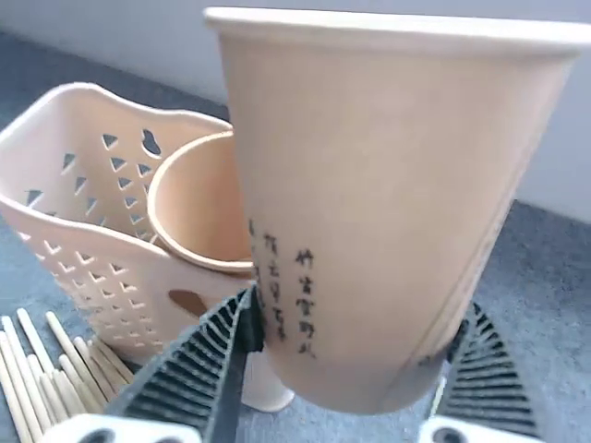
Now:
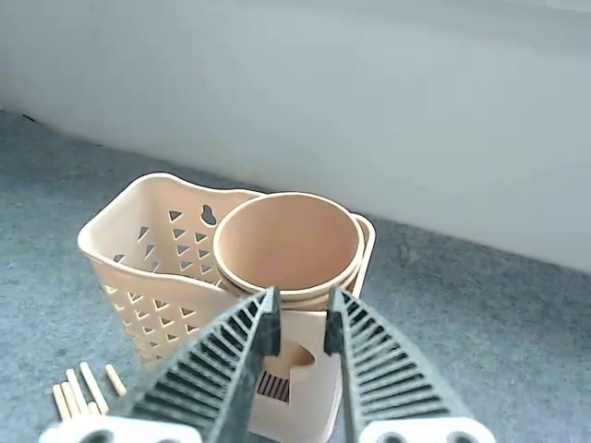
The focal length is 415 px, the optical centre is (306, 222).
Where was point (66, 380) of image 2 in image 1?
[2, 329]
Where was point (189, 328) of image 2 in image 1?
[125, 285]
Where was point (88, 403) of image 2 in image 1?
[27, 356]
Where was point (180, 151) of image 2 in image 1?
[134, 62]
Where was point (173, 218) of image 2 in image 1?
[108, 144]
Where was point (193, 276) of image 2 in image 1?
[141, 215]
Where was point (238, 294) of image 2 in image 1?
[180, 253]
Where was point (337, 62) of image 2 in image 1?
out of view
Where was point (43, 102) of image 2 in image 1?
out of view
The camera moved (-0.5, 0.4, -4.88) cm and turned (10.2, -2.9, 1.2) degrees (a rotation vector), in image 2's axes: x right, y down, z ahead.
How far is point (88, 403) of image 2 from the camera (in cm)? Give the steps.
In image 1: (27, 356)
Lens distortion: small
With the camera's turn undone = (27, 356) rotated by (-10.2, 2.9, -1.2) degrees = (40, 443)
Disparity in x = 40 - 88 = -48 px
Pixels from centre = 40 - 306 = -266 px
Depth = (focal length × move right - pixels from centre × move ahead) / disparity = (415 × (-0.5) - (-266) × (-4.88)) / (-48) = (-207.5 - 1298.08) / (-48) = -1505.58 / (-48) = 31.4 cm
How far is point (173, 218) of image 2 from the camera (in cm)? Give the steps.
In image 1: (108, 144)
Lens distortion: small
With the camera's turn undone = (108, 144) rotated by (-10.2, 2.9, -1.2) degrees = (135, 223)
Disparity in x = 135 - 173 = -38 px
Pixels from centre = 135 - 306 = -171 px
Depth = (focal length × move right - pixels from centre × move ahead) / disparity = (415 × (-0.5) - (-171) × (-4.88)) / (-38) = (-207.5 - 834.48) / (-38) = -1041.98 / (-38) = 27.4 cm
